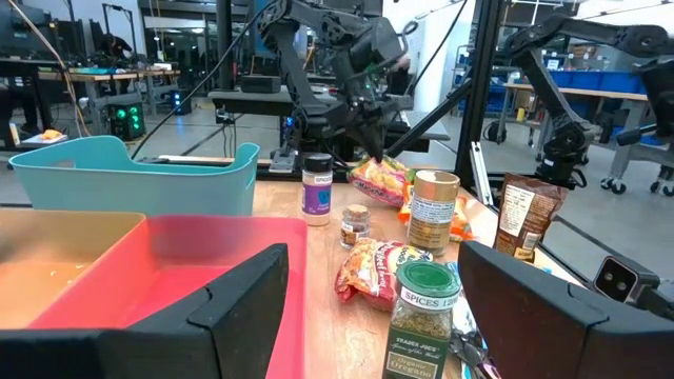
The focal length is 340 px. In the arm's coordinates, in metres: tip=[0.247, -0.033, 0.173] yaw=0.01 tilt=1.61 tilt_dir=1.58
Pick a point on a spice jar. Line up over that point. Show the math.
Spice jar: pixel (427, 285)
Going straight down, the gripper lands: below the picture
Gap right in the picture ≈ 0.050 m
Gap up in the picture ≈ 0.091 m
Picture right, in the arm's axes = (cos(yaw), sin(yaw)) = (cos(0.01), sin(0.01)) = (1.000, 0.010)
Picture up, in the arm's axes = (-sin(yaw), cos(yaw)) = (-0.010, 1.000)
Move = gap right × picture right + gap up × picture up = 0.050 × (1.000, 0.010) + 0.091 × (-0.010, 1.000) = (0.049, 0.091) m
New position = tip + move = (0.247, -0.033) + (0.049, 0.091) = (0.296, 0.058) m
Distance to move = √(0.049² + 0.091²) = 0.103 m
Lined up already (within 0.02 m)? 0.103 ≥ 0.02, so no
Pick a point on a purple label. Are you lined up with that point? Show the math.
Purple label: pixel (317, 193)
Going straight down, the gripper lands: below the picture
Gap right in the picture ≈ -0.039 m
Gap up in the picture ≈ 0.407 m
Picture right, in the arm's axes = (cos(yaw), sin(yaw)) = (cos(0.01), sin(0.01)) = (1.000, 0.010)
Picture up, in the arm's axes = (-sin(yaw), cos(yaw)) = (-0.010, 1.000)
Move = gap right × picture right + gap up × picture up = -0.039 × (1.000, 0.010) + 0.407 × (-0.010, 1.000) = (-0.043, 0.407) m
New position = tip + move = (0.247, -0.033) + (-0.043, 0.407) = (0.204, 0.374) m
Distance to move = √((-0.043)² + 0.407²) = 0.409 m
Lined up (within 0.02 m)? 0.409 ≥ 0.02, so no
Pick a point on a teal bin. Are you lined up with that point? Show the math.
Teal bin: pixel (78, 175)
Going straight down, the gripper lands: below the picture
Gap right in the picture ≈ -0.294 m
Gap up in the picture ≈ 0.259 m
Picture right, in the arm's axes = (cos(yaw), sin(yaw)) = (cos(0.01), sin(0.01)) = (1.000, 0.010)
Picture up, in the arm's axes = (-sin(yaw), cos(yaw)) = (-0.010, 1.000)
Move = gap right × picture right + gap up × picture up = -0.294 × (1.000, 0.010) + 0.259 × (-0.010, 1.000) = (-0.297, 0.256) m
New position = tip + move = (0.247, -0.033) + (-0.297, 0.256) = (-0.050, 0.223) m
Distance to move = √((-0.297)² + 0.256²) = 0.392 m
Lined up (within 0.02 m)? 0.392 ≥ 0.02, so no
